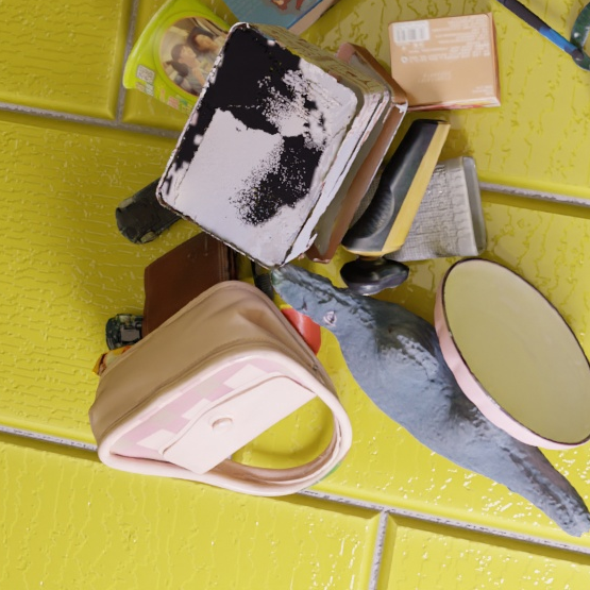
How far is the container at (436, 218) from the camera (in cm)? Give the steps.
Edge pixels: (447, 159), (446, 258)
Real size ≈ 9.3 cm
Size in the image = √((447 − 446)² + (258 − 159)²) = 99 px
Focal length ≈ 980 px
Distance = focal length × real size ÷ size in the image = 980 × 9.3 ÷ 99 = 92.1 cm
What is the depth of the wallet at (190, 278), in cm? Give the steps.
Edge pixels: (143, 311), (235, 253)
Real size ≈ 10.4 cm
Size in the image = √((235 − 143)² + (311 − 253)²) = 109 px
Distance = focal length × real size ÷ size in the image = 980 × 10.4 ÷ 109 = 93.5 cm
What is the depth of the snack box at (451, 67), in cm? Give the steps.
Edge pixels: (390, 61), (497, 61)
Real size ≈ 9.9 cm
Size in the image = 497 − 390 = 107 px
Distance = focal length × real size ÷ size in the image = 980 × 9.9 ÷ 107 = 90.7 cm
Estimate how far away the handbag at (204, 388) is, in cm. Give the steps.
Edge pixels: (89, 420), (349, 420)
Real size ≈ 24.0 cm
Size in the image = 349 − 89 = 260 px
Distance = focal length × real size ÷ size in the image = 980 × 24.0 ÷ 260 = 90.5 cm
